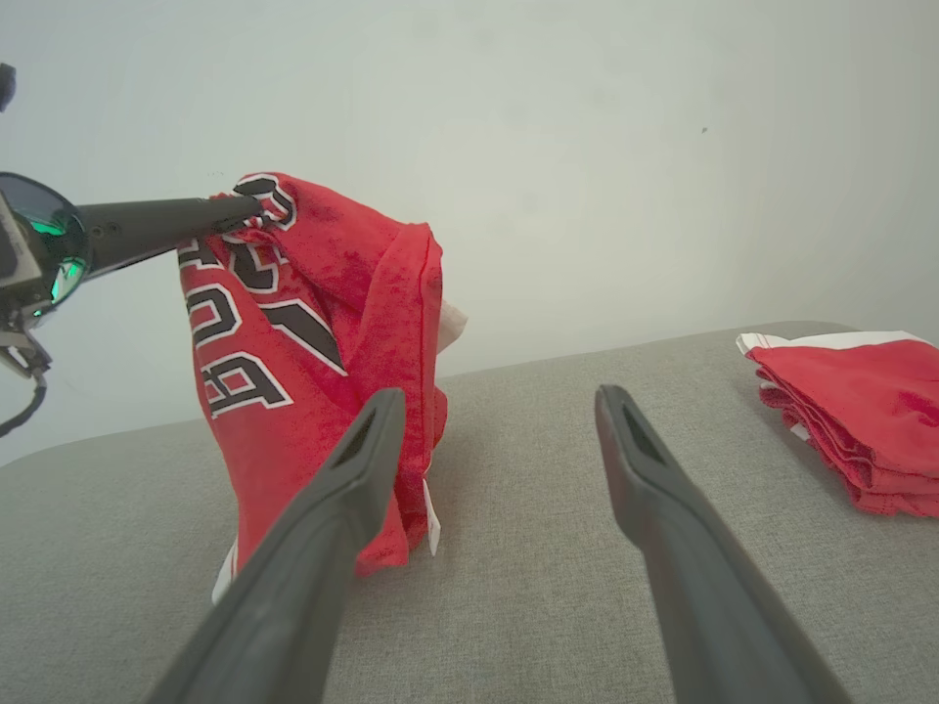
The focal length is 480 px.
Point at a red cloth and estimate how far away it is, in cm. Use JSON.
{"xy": [314, 289], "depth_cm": 25.4}
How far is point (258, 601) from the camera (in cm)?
6.2
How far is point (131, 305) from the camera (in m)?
0.671
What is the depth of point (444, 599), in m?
0.270
